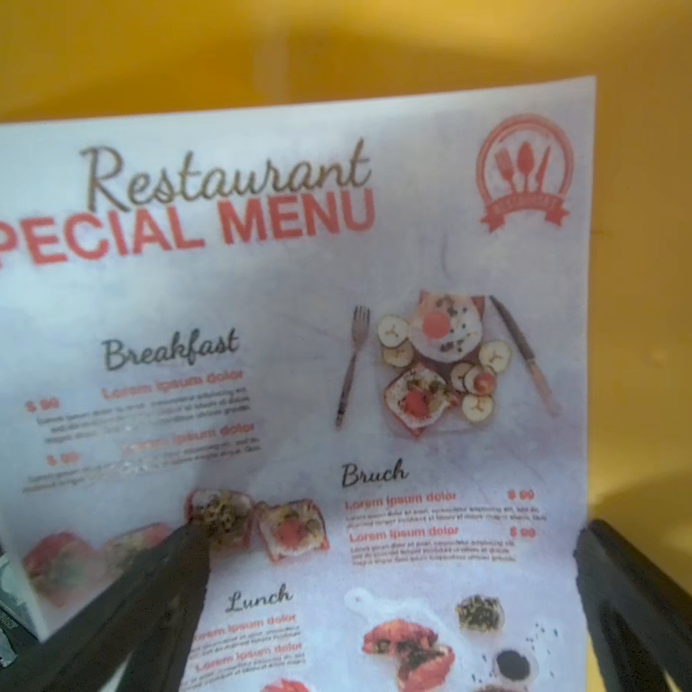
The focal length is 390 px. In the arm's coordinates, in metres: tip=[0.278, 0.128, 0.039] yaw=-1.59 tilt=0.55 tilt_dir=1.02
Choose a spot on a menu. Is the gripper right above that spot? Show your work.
Menu: pixel (245, 323)
Going straight down, the gripper lands at: (409, 534)
Gap right in the image ≈ -0.033 m
Gap up in the image ≈ 0.053 m
Image right, in the arm's axes = (cos(yaw), sin(yaw)) = (cos(-1.59), sin(-1.59)) = (-0.019, -1.000)
Image up, in the arm's axes = (-sin(yaw), cos(yaw)) = (1.000, -0.019)
Move = gap right × image right + gap up × image up = -0.033 × (-0.019, -1.000) + 0.053 × (1.000, -0.019) = (0.054, 0.032) m
Goal = tip + move = (0.278, 0.128) + (0.054, 0.032) = (0.332, 0.160) m
Distance to move = √(0.054² + 0.032²) = 0.063 m
Lined up (within 0.02 m)? 0.063 ≥ 0.02, so no
